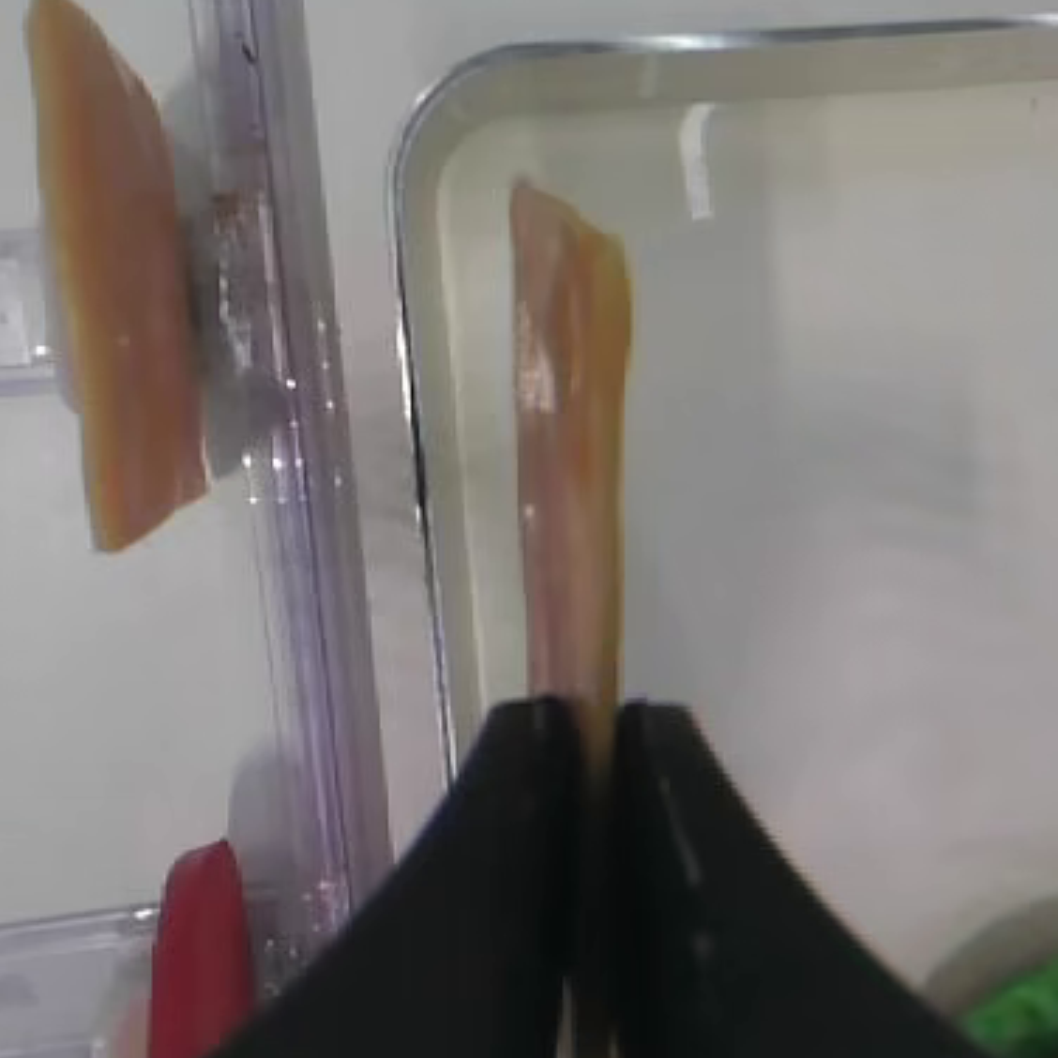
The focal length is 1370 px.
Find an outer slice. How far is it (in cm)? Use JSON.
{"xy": [102, 139], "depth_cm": 21.0}
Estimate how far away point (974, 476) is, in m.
0.320
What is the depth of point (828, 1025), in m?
0.071
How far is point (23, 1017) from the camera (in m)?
0.305
